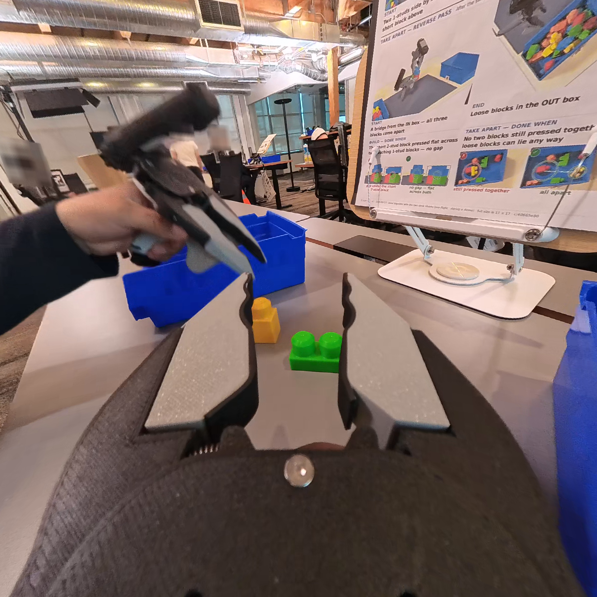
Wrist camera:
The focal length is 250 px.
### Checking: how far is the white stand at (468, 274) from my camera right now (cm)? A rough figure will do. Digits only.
41

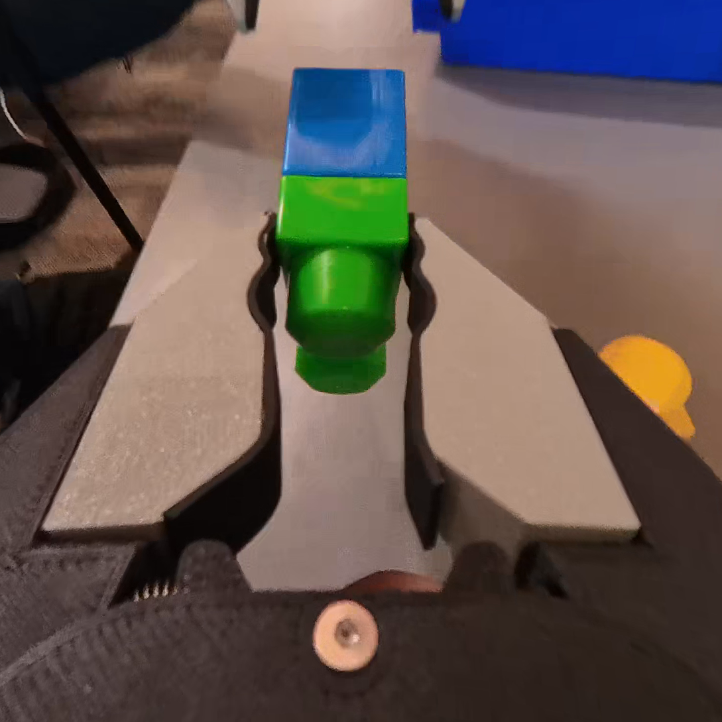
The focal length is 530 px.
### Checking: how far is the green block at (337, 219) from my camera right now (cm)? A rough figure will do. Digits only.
12

